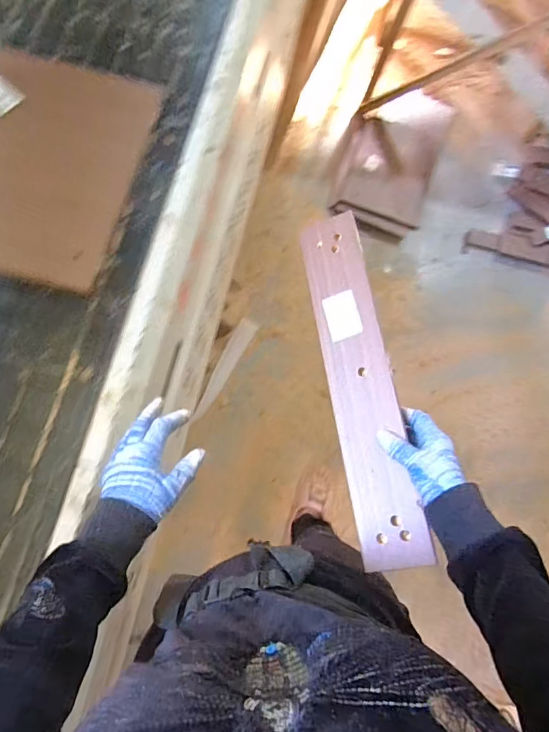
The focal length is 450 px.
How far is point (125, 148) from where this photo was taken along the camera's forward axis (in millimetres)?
732

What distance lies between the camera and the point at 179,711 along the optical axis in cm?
22.5

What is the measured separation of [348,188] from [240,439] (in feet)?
3.145

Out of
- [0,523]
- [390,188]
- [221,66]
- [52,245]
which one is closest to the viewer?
[0,523]

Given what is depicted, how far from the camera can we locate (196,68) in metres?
0.791

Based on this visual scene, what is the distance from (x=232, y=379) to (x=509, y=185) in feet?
3.929

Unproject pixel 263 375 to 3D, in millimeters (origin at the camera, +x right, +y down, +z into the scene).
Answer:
(-35, 32, 1476)

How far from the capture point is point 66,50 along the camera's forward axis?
0.783 m

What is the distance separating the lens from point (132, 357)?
653mm

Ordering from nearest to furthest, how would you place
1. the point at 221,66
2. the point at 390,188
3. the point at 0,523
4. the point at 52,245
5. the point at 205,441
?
the point at 0,523 < the point at 52,245 < the point at 221,66 < the point at 205,441 < the point at 390,188

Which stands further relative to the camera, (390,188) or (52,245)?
(390,188)

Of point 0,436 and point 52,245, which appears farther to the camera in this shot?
point 52,245

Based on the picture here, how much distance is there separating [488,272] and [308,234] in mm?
1241

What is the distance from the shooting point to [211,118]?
0.779 metres

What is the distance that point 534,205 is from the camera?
63.00 inches

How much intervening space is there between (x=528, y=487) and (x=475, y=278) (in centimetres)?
73.9

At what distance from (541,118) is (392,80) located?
1.997 feet

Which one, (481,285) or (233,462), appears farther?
(481,285)

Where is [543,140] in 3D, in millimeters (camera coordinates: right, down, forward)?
(1031, -864, 1716)

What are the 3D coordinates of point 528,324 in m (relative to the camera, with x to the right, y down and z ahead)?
(0.852, -0.140, 1.502)

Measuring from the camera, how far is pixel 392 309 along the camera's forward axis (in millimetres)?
1572

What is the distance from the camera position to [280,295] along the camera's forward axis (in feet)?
5.245

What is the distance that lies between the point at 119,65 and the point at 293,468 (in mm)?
1114
